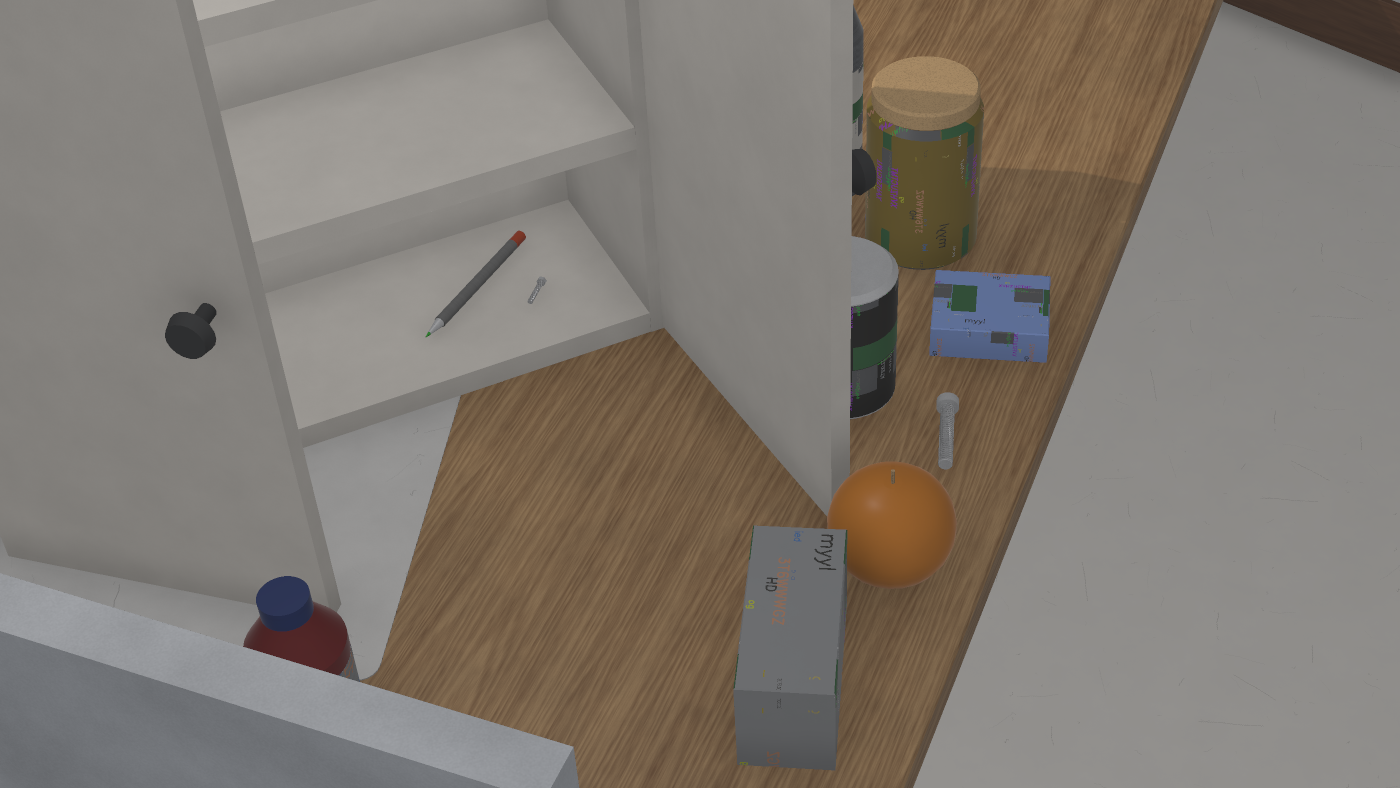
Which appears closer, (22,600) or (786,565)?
(22,600)

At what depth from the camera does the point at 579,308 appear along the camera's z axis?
4.788ft

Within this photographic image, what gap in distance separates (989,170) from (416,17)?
1.572ft

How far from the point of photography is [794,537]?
120.8 centimetres

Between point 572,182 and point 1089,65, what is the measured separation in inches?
18.73

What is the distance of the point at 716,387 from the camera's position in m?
1.409

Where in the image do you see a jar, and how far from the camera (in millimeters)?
(924, 161), 1431 millimeters

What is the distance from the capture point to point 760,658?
1.138 m

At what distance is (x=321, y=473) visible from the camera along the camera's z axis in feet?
4.488

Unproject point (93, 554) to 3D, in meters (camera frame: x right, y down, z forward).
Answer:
(-0.392, 0.104, 1.290)

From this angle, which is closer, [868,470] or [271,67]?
[868,470]

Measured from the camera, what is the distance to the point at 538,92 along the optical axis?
4.527ft

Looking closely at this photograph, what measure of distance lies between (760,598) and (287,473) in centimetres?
28.9

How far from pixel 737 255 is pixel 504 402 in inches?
8.98

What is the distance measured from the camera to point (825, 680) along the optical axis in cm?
112.4

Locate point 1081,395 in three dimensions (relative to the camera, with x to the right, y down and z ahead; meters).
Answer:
(0.450, 0.002, 2.353)

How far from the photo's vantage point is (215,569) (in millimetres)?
1263

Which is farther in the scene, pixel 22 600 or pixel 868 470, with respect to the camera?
pixel 868 470
